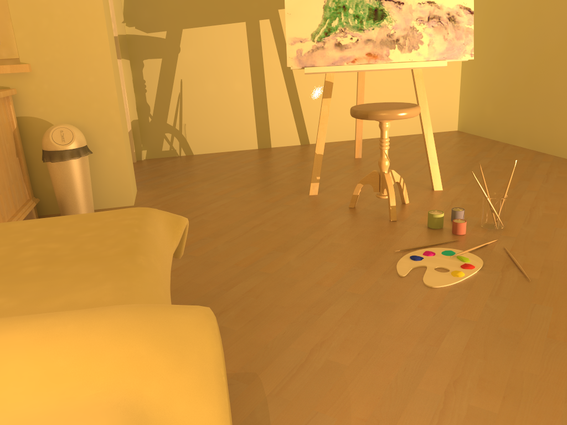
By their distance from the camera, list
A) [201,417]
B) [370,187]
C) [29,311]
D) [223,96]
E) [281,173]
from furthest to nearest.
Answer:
[223,96], [281,173], [370,187], [29,311], [201,417]

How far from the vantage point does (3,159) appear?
241cm

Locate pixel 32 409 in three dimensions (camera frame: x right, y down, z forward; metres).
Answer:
(-0.32, 0.25, 0.63)

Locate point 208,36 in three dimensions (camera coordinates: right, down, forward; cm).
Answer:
(-62, -146, 407)

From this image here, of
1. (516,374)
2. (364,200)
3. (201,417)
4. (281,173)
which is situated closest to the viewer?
(201,417)

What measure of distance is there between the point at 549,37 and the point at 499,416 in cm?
327

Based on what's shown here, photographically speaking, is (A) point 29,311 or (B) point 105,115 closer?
(A) point 29,311

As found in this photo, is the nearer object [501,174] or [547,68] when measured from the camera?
[501,174]

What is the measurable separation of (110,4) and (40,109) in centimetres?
149

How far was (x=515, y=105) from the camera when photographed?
398 centimetres

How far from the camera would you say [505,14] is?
3.96 meters

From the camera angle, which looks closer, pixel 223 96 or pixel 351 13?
pixel 351 13

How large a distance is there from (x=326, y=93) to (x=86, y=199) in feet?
4.85

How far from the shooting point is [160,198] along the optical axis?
3.06 meters

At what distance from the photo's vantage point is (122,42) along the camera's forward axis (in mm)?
3915

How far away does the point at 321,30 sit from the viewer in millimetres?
2784

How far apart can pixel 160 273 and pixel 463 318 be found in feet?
3.25

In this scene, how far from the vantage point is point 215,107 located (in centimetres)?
425

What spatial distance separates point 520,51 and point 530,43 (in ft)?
0.39

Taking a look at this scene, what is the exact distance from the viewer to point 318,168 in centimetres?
295

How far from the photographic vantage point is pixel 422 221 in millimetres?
2445

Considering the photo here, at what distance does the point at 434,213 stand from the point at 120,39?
114 inches

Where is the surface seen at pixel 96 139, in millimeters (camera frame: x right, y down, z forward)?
(-1063, -414, 2792)
